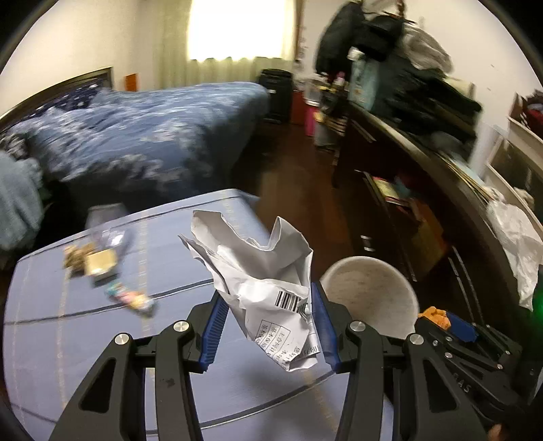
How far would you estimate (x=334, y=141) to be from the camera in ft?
5.821

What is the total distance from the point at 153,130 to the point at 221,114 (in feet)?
0.927

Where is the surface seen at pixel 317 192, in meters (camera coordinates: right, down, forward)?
(0.337, -0.274, 1.363)

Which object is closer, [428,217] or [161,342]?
[161,342]

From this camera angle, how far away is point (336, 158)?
1826mm

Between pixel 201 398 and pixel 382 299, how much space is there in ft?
1.458

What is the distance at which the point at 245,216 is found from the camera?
0.354m

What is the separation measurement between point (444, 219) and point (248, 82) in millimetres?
1736

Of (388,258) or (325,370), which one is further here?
(388,258)

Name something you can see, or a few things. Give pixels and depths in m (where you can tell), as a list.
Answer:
- clear plastic box (105, 217)
- bed (135, 135): 0.469 m
- brown crumpled scrap (76, 255)
- barcode (287, 301): 0.091 m
- bin (369, 291): 0.457 m
- bear (437, 315): 0.143 m

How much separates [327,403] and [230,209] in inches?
12.90

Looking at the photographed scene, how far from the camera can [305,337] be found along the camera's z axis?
8.1cm

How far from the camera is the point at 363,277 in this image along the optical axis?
44.2 cm

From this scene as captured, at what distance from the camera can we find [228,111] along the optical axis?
71.3 centimetres

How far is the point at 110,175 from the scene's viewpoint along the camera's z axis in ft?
1.373

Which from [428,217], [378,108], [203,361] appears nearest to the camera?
[203,361]

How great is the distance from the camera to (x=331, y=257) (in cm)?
96.2

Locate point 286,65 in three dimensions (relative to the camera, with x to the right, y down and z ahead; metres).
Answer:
(0.253, -2.230, 2.096)
